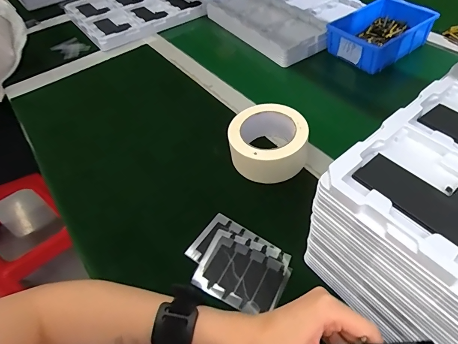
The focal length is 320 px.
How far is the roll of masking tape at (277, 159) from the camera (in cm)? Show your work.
Edges: (227, 135), (309, 135)
Physical span ≈ 11.7 cm
Span in the image = 309 - 227 = 82 px
Distance from the camera = focal length × physical span / span in the image = 320 × 11.7 / 82 = 45.7 cm
